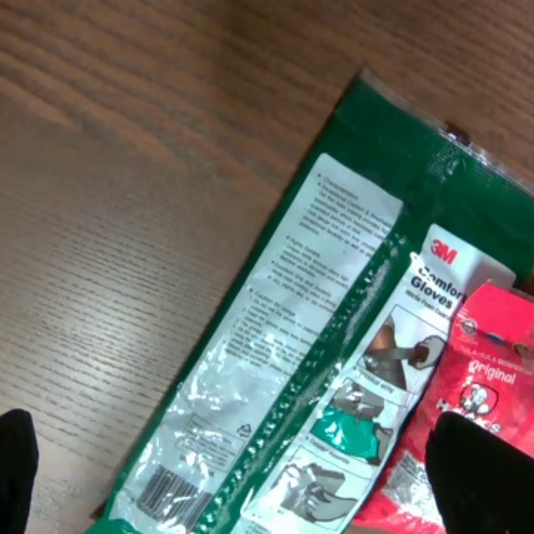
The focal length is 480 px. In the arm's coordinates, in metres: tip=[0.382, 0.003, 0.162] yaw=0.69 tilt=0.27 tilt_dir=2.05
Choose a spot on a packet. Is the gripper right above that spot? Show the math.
Packet: pixel (405, 221)
Spot straight below the gripper: (209, 269)
Error right in the image ≈ 0.102 m
Error up in the image ≈ 0.028 m
Image right, in the arm's axes = (cos(yaw), sin(yaw)) = (cos(0.69), sin(0.69)) = (0.771, 0.637)
Image up, in the arm's axes = (-sin(yaw), cos(yaw)) = (-0.637, 0.771)
Move = error right · image right + error up · image up = 0.102 · (0.771, 0.637) + 0.028 · (-0.637, 0.771) = (0.061, 0.087) m
New position = tip + move = (0.382, 0.003) + (0.061, 0.087) = (0.443, 0.090) m
Length of the move = √(0.061² + 0.087²) = 0.106 m
Lined up (within 0.02 m)? 0.106 ≥ 0.02, so no
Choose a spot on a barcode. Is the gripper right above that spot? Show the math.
Barcode: pixel (171, 502)
Spot straight below the gripper: (209, 269)
Error right in the image ≈ -0.021 m
Error up in the image ≈ -0.137 m
Image right, in the arm's axes = (cos(yaw), sin(yaw)) = (cos(0.69), sin(0.69)) = (0.771, 0.637)
Image up, in the arm's axes = (-sin(yaw), cos(yaw)) = (-0.637, 0.771)
Move = error right · image right + error up · image up = -0.021 · (0.771, 0.637) + (-0.137) · (-0.637, 0.771) = (0.071, -0.119) m
New position = tip + move = (0.382, 0.003) + (0.071, -0.119) = (0.453, -0.116) m
Length of the move = √(0.071² + (-0.119)²) = 0.139 m
Lined up (within 0.02 m)? 0.139 ≥ 0.02, so no
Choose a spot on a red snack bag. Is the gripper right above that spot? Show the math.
Red snack bag: pixel (533, 376)
Spot straight below the gripper: (209, 269)
Error right in the image ≈ 0.169 m
Error up in the image ≈ -0.050 m
Image right, in the arm's axes = (cos(yaw), sin(yaw)) = (cos(0.69), sin(0.69)) = (0.771, 0.637)
Image up, in the arm's axes = (-sin(yaw), cos(yaw)) = (-0.637, 0.771)
Move = error right · image right + error up · image up = 0.169 · (0.771, 0.637) + (-0.050) · (-0.637, 0.771) = (0.162, 0.069) m
New position = tip + move = (0.382, 0.003) + (0.162, 0.069) = (0.544, 0.072) m
Length of the move = √(0.162² + 0.069²) = 0.176 m
Lined up (within 0.02 m)? 0.176 ≥ 0.02, so no
